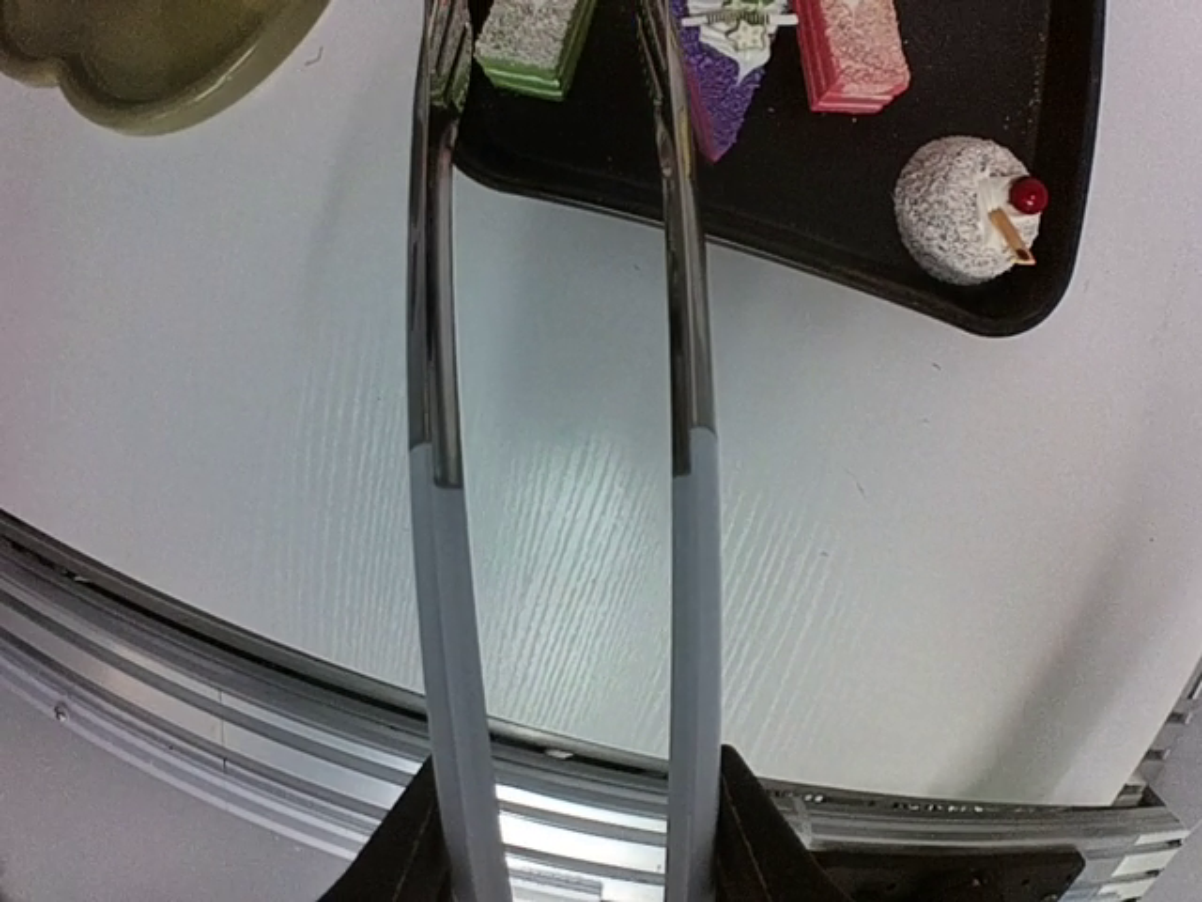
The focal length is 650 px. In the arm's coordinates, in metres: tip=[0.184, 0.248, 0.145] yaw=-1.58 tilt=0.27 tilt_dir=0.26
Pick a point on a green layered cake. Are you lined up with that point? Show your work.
Green layered cake: pixel (530, 42)
Going straight down, the gripper lands at: (611, 509)
Error right in the image ≈ -0.021 m
Error up in the image ≈ 0.158 m
Image right, in the arm's axes = (cos(yaw), sin(yaw)) = (cos(-1.58), sin(-1.58)) = (-0.009, -1.000)
Image up, in the arm's axes = (-sin(yaw), cos(yaw)) = (1.000, -0.009)
Move = error right × image right + error up × image up = -0.021 × (-0.009, -1.000) + 0.158 × (1.000, -0.009) = (0.158, 0.020) m
Goal = tip + move = (0.184, 0.248) + (0.158, 0.020) = (0.342, 0.268) m
Distance to move = √(0.158² + 0.020²) = 0.159 m
Lined up (within 0.02 m)? 0.159 ≥ 0.02, so no
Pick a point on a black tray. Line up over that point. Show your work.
Black tray: pixel (789, 209)
Going straight down, the gripper lands at: (611, 509)
Error right in the image ≈ 0.065 m
Error up in the image ≈ 0.110 m
Image right, in the arm's axes = (cos(yaw), sin(yaw)) = (cos(-1.58), sin(-1.58)) = (-0.009, -1.000)
Image up, in the arm's axes = (-sin(yaw), cos(yaw)) = (1.000, -0.009)
Move = error right × image right + error up × image up = 0.065 × (-0.009, -1.000) + 0.110 × (1.000, -0.009) = (0.109, -0.066) m
Goal = tip + move = (0.184, 0.248) + (0.109, -0.066) = (0.293, 0.182) m
Distance to move = √(0.109² + (-0.066)²) = 0.127 m
Lined up before moving (within 0.02 m)? 0.127 ≥ 0.02, so no
